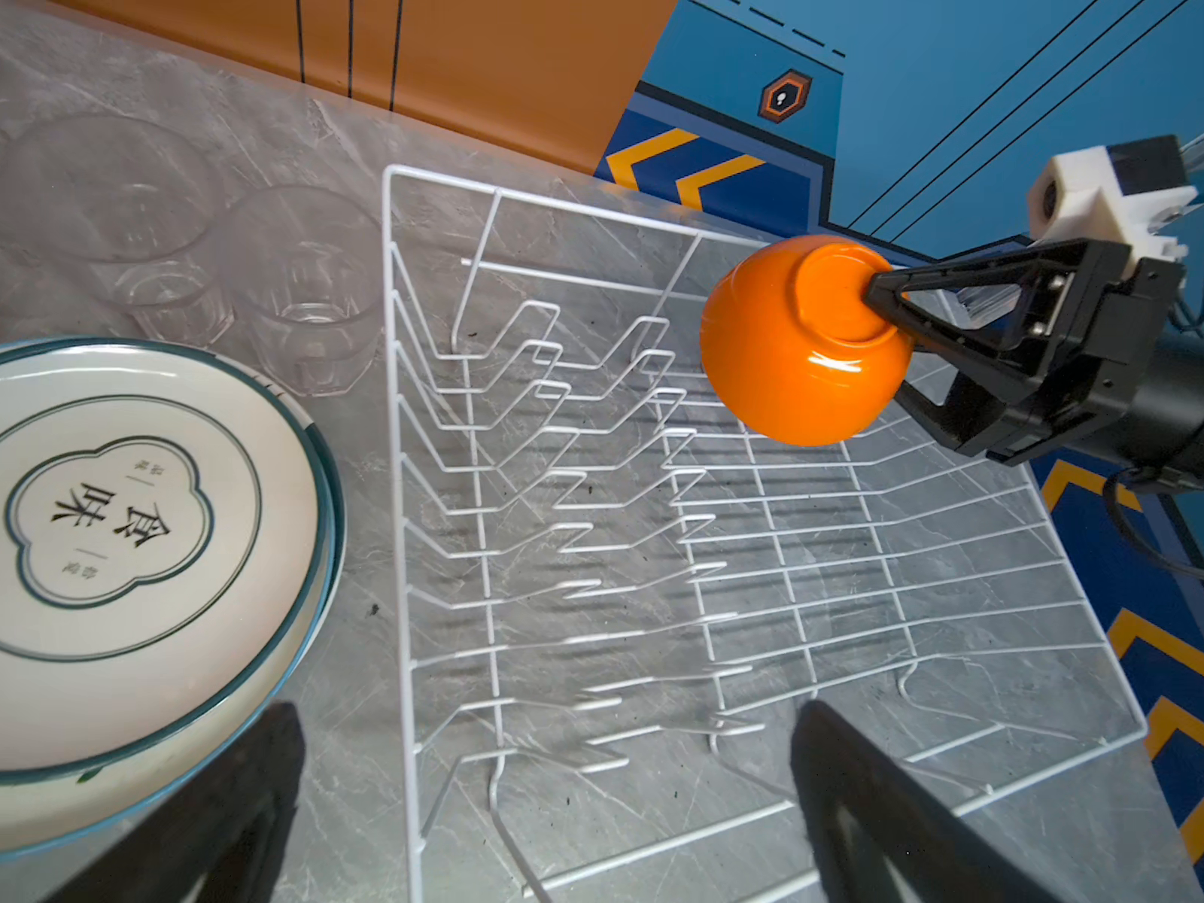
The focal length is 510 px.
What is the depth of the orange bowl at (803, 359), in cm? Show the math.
True span ≈ 10.7 cm
Edge pixels: (775, 244), (834, 442)
Span in the image = √((834 − 775)² + (442 − 244)²) = 207 px
Depth = focal length × true span ÷ span in the image = 510 × 10.7 ÷ 207 = 26.4 cm
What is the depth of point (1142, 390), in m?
0.208
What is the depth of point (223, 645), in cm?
22.8
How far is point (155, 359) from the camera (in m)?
0.260
